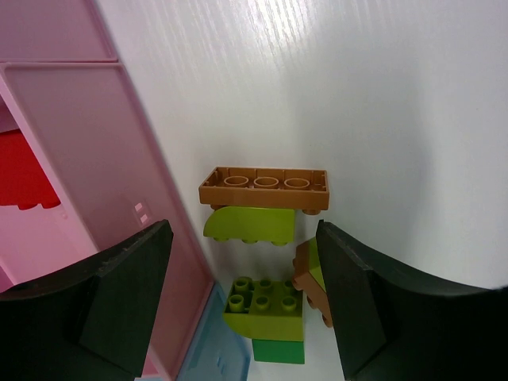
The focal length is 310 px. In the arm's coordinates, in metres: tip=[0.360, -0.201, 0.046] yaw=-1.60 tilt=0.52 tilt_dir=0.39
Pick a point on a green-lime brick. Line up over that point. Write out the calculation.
Green-lime brick: pixel (268, 351)
Going straight down, the gripper lands at: (247, 220)
Gap right in the image: about 0.012 m
Gap up in the image: about -0.091 m
Image right, in the arm's axes = (cos(yaw), sin(yaw)) = (cos(-1.60), sin(-1.60)) = (-0.029, -1.000)
Image up, in the arm's axes = (-sin(yaw), cos(yaw)) = (1.000, -0.029)
Move = gap right * image right + gap up * image up = 0.012 * (-0.029, -1.000) + (-0.091) * (1.000, -0.029) = (-0.091, -0.009) m
Target = tip + move = (0.360, -0.201) + (-0.091, -0.009) = (0.269, -0.210) m
Length of the move = sqrt((-0.091)^2 + (-0.009)^2) = 0.091 m
Already lined up (within 0.02 m)? 0.091 >= 0.02, so no
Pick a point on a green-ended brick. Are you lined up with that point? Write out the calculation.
Green-ended brick: pixel (263, 309)
Going straight down, the gripper lands at: (247, 220)
Gap right in the image: about 0.008 m
Gap up in the image: about -0.060 m
Image right, in the arm's axes = (cos(yaw), sin(yaw)) = (cos(-1.60), sin(-1.60)) = (-0.029, -1.000)
Image up, in the arm's axes = (-sin(yaw), cos(yaw)) = (1.000, -0.029)
Move = gap right * image right + gap up * image up = 0.008 * (-0.029, -1.000) + (-0.060) * (1.000, -0.029) = (-0.060, -0.006) m
Target = tip + move = (0.360, -0.201) + (-0.060, -0.006) = (0.300, -0.207) m
Length of the move = sqrt((-0.060)^2 + (-0.006)^2) = 0.060 m
Lined up (within 0.02 m)? 0.060 >= 0.02, so no
